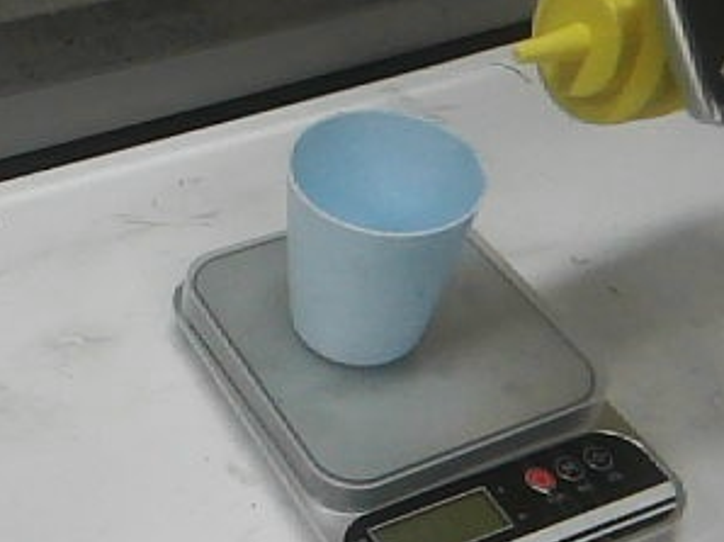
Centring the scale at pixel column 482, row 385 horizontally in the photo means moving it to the left.
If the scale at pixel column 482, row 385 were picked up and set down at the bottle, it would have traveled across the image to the right.
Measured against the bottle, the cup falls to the left in the image.
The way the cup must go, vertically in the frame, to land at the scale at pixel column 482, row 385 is down.
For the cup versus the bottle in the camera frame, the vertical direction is down.
